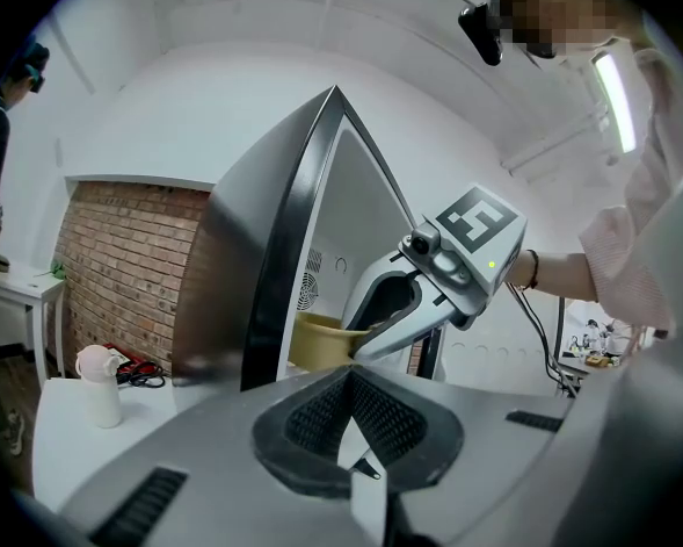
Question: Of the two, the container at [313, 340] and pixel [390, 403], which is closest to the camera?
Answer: pixel [390, 403]

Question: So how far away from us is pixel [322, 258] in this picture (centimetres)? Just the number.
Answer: 42.4

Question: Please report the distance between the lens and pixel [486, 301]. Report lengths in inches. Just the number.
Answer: 4.9

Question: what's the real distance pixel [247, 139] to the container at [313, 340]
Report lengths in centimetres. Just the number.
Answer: 106.0

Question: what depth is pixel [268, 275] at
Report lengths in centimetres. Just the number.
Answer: 9.0

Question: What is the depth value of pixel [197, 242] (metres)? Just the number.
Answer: 0.243

